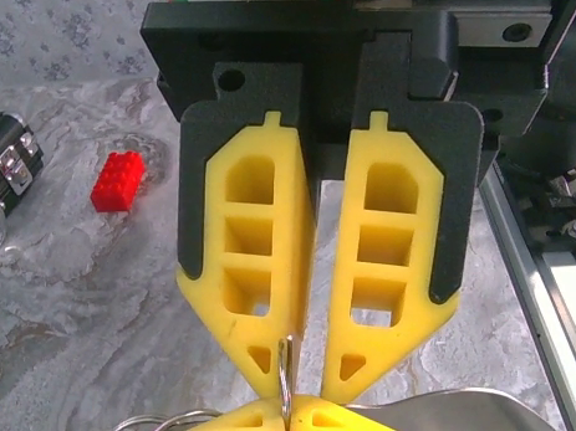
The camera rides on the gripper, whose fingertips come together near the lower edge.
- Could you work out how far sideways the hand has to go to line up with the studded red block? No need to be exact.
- Left by 15 cm
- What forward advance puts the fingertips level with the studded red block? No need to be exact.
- 34 cm
